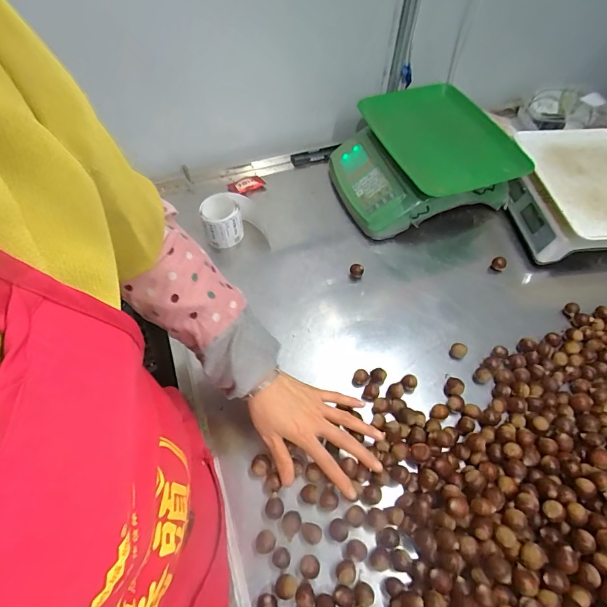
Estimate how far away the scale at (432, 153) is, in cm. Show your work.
Edges: (337, 194), (520, 146)
Real size ≈ 36.9 cm
Size in pixels = √((520 - 337)² + (194 - 146)²) = 189 px
Focal length ≈ 380 px
Distance = focal length × real size / size in pixels = 380 × 36.9 / 189 = 74.2 cm
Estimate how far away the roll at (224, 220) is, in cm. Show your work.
Edges: (221, 193), (221, 249)
Real size ≈ 10.3 cm
Size in pixels = 249 - 193 = 56 px
Distance = focal length × real size / size in pixels = 380 × 10.3 / 56 = 69.9 cm
